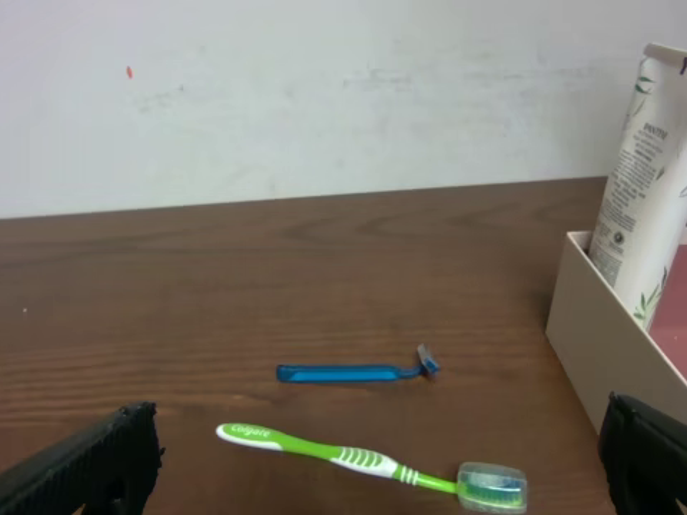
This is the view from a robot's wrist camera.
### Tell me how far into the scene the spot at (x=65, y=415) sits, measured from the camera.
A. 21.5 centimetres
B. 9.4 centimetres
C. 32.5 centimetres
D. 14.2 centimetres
C

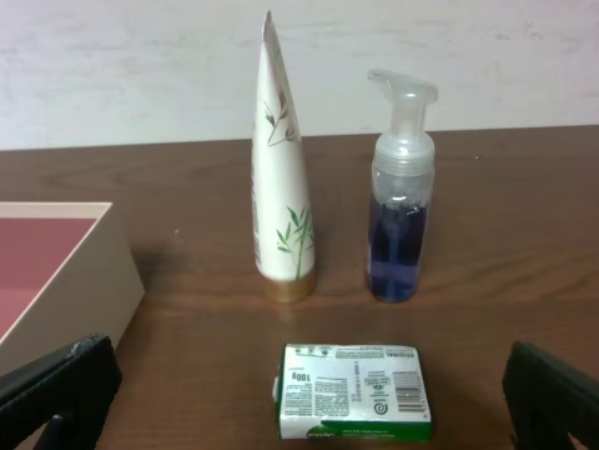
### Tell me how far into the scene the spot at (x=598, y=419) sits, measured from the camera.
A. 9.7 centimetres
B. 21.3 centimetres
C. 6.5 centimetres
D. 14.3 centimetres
C

